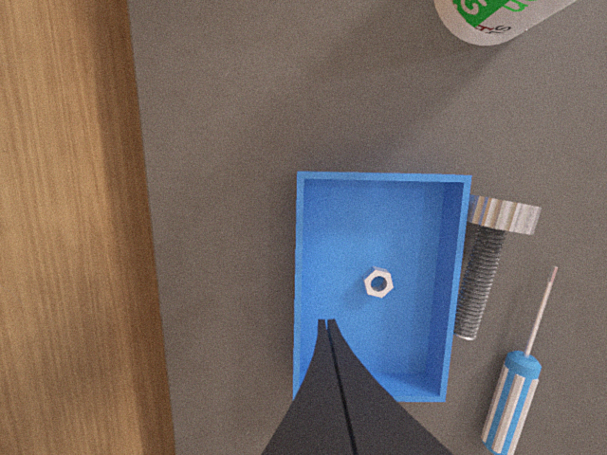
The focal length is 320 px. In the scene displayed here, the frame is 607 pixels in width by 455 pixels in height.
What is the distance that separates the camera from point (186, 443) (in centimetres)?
23.0

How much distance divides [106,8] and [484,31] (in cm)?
23.8

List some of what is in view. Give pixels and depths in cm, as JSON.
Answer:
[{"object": "nut", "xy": [382, 286], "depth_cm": 20.3}, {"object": "screwdriver", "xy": [515, 390], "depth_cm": 20.6}, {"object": "tray", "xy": [392, 242], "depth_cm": 20.2}, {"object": "bolt", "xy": [487, 255], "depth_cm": 18.2}]

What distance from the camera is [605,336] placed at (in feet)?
0.724

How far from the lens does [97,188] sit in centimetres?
20.5

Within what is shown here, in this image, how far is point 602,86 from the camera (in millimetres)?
190

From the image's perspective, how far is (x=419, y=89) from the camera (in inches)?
7.43

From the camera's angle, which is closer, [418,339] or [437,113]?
[437,113]

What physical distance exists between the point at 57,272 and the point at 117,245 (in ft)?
0.189

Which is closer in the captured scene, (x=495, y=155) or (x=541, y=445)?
(x=495, y=155)

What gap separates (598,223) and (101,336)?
32.5 cm

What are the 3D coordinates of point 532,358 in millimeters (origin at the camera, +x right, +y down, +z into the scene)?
(148, 85, 209)

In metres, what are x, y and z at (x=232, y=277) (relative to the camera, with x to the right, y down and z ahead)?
(-0.045, 0.032, 0.208)

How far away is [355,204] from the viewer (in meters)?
0.197

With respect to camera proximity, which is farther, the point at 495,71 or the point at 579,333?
the point at 579,333

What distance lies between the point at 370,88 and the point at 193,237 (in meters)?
0.139

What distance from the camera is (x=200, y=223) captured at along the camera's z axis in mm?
201

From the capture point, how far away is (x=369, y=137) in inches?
7.61
